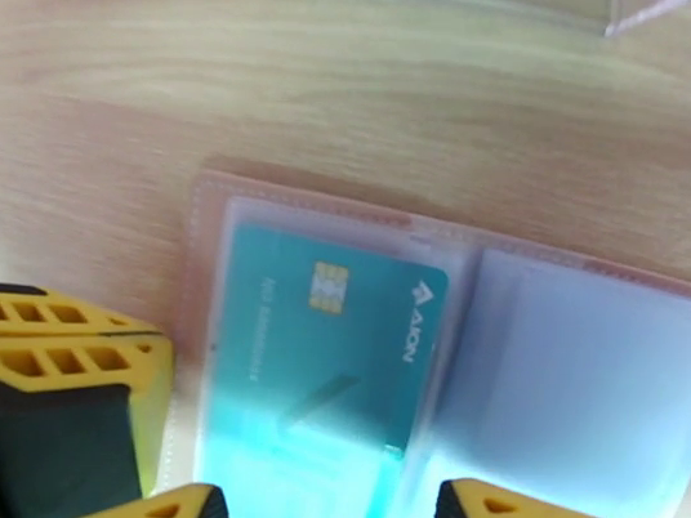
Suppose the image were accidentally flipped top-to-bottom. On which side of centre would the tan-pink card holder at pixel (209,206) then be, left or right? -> Left
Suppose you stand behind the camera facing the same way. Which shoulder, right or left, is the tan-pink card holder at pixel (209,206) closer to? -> Left
